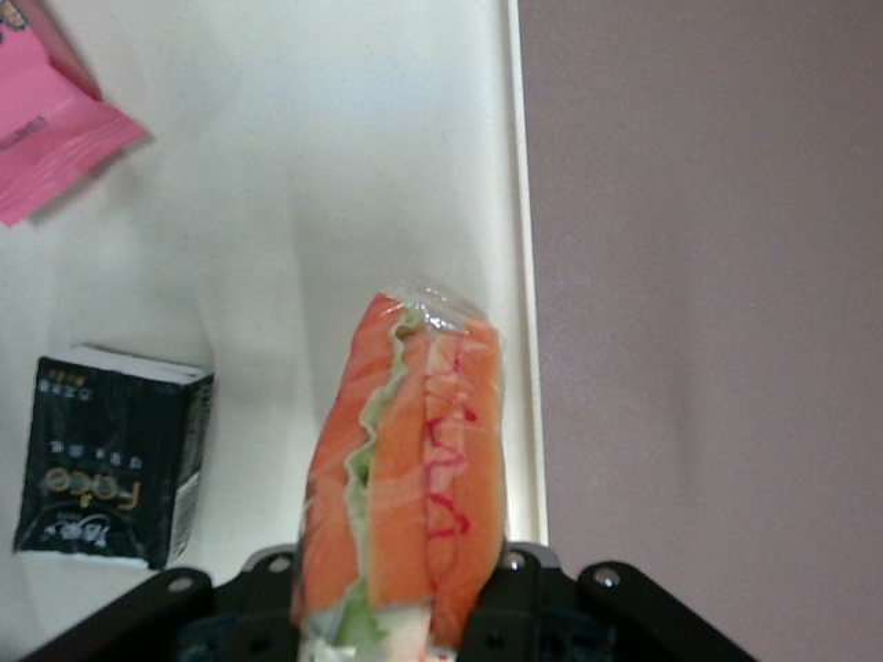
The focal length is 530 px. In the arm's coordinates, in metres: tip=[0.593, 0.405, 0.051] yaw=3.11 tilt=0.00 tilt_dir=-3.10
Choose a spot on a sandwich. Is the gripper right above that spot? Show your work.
Sandwich: at (409, 476)
Going straight down, the gripper lands at: (423, 447)
Error right in the image ≈ 0.002 m
Error up in the image ≈ 0.028 m (measured parallel to the ground, though from here the point appears below the landing spot)
Image right, in the arm's axes = (cos(yaw), sin(yaw)) = (cos(3.11), sin(3.11)) = (-1.000, 0.032)
Image up, in the arm's axes = (-sin(yaw), cos(yaw)) = (-0.032, -1.000)
Move = error right × image right + error up × image up = 0.002 × (-1.000, 0.032) + 0.028 × (-0.032, -1.000) = (-0.003, -0.028) m
New position = tip + move = (0.593, 0.405) + (-0.003, -0.028) = (0.590, 0.377) m
Distance to move = √((-0.003)² + (-0.028)²) = 0.028 m
Lined up (within 0.02 m)? 0.028 ≥ 0.02, so no
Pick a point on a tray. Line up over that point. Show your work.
Tray: at (346, 166)
Going straight down, the gripper lands at: (423, 447)
Error right in the image ≈ -0.025 m
Error up in the image ≈ 0.109 m
Image right, in the arm's axes = (cos(yaw), sin(yaw)) = (cos(3.11), sin(3.11)) = (-1.000, 0.032)
Image up, in the arm's axes = (-sin(yaw), cos(yaw)) = (-0.032, -1.000)
Move = error right × image right + error up × image up = -0.025 × (-1.000, 0.032) + 0.109 × (-0.032, -1.000) = (0.022, -0.110) m
New position = tip + move = (0.593, 0.405) + (0.022, -0.110) = (0.615, 0.295) m
Distance to move = √(0.022² + (-0.110)²) = 0.112 m
Already lined up (within 0.02 m)? 0.112 ≥ 0.02, so no
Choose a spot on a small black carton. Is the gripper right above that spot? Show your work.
Small black carton: at (112, 462)
Going straight down, the gripper lands at: (423, 447)
Error right in the image ≈ -0.104 m
Error up in the image ≈ 0.007 m (measured parallel to the ground, though from here the point appears below the landing spot)
Image right, in the arm's axes = (cos(yaw), sin(yaw)) = (cos(3.11), sin(3.11)) = (-1.000, 0.032)
Image up, in the arm's axes = (-sin(yaw), cos(yaw)) = (-0.032, -1.000)
Move = error right × image right + error up × image up = -0.104 × (-1.000, 0.032) + 0.007 × (-0.032, -1.000) = (0.104, -0.010) m
New position = tip + move = (0.593, 0.405) + (0.104, -0.010) = (0.697, 0.395) m
Distance to move = √(0.104² + (-0.010)²) = 0.104 m
Lined up (within 0.02 m)? 0.104 ≥ 0.02, so no
